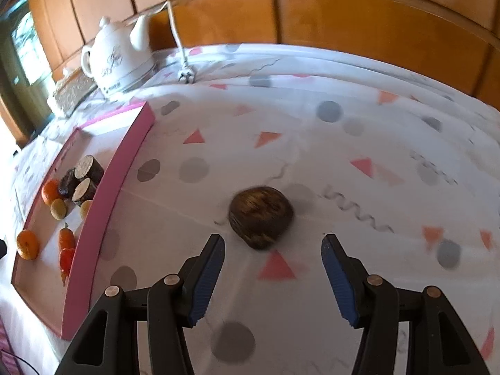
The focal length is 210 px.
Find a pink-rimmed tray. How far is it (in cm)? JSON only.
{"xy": [114, 137], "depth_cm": 24.8}
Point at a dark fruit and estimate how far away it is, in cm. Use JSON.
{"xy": [260, 214], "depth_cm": 14.3}
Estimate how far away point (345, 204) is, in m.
0.171
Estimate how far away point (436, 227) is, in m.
0.147
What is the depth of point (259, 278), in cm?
13.8
